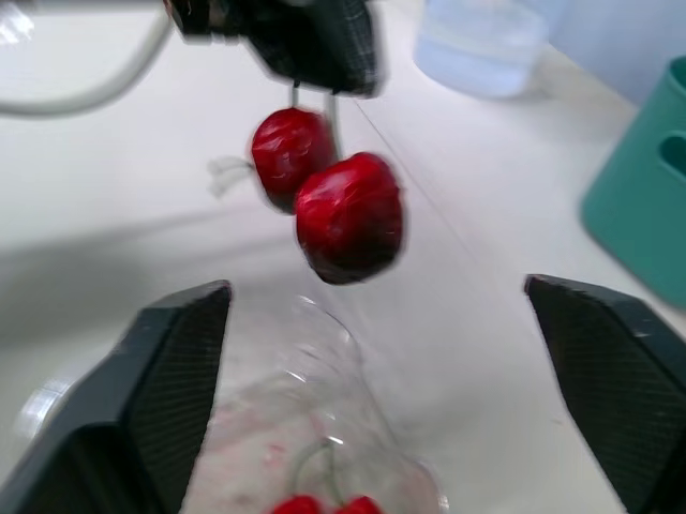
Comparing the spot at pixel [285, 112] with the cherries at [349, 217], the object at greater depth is the spot at pixel [285, 112].
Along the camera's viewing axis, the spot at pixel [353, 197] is 7.8 cm out.
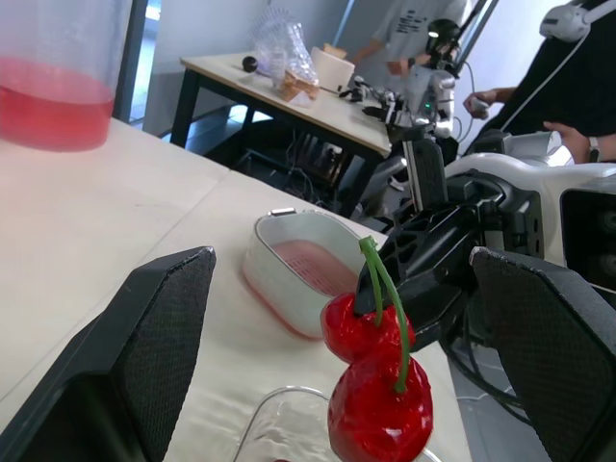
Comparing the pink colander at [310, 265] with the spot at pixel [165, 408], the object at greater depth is the pink colander at [310, 265].
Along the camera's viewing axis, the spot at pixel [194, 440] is 28.2 cm out.
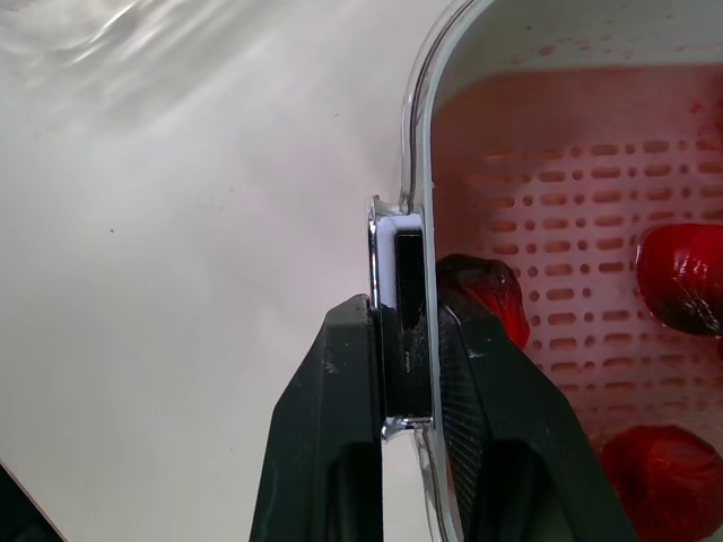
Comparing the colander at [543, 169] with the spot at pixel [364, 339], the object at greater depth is the colander at [543, 169].
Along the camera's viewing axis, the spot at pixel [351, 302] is 9.0 cm out.
